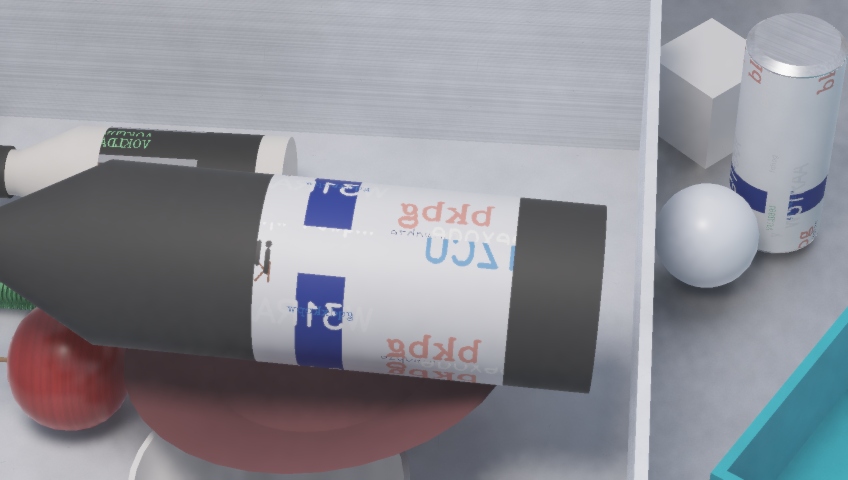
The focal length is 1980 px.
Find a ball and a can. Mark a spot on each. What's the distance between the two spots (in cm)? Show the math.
Ball: pixel (706, 235), depth ≈ 105.4 cm
Can: pixel (787, 126), depth ≈ 104.3 cm
Offset across the image ≈ 7.1 cm
Depth offset = 105.4 - 104.3 = 1.1 cm
Distance = sqrt(offset across the image^2 + depth offset^2) = sqrt(7.1^2 + 1.1^2) = 7.2 cm
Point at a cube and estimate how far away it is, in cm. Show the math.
Location: (701, 91)
Edge pixels: (689, 157), (705, 22)
Size in pixels = sqrt((705 - 689)^2 + (157 - 22)^2) = 136 px
Actual size ≈ 8.1 cm
Distance = focal length * actual size / size in pixels = 1980 * 8.1 / 136 = 117.9 cm
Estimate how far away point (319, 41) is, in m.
1.141
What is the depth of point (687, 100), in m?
1.147
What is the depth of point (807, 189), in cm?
107.7
